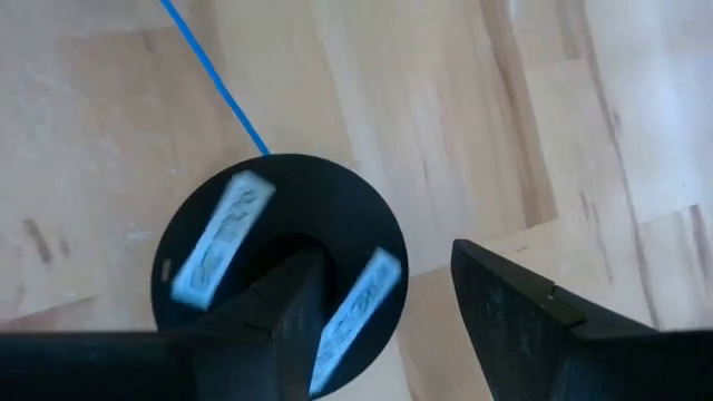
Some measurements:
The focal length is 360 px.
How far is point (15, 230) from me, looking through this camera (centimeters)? 9.7 cm
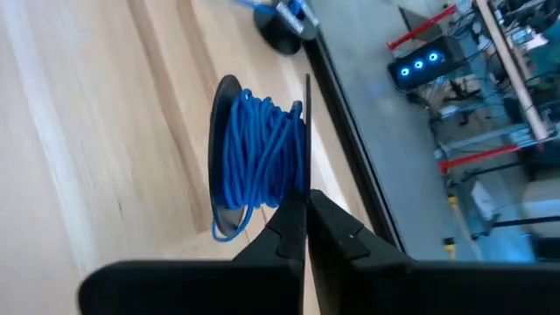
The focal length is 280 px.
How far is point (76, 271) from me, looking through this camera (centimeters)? 14.0 cm
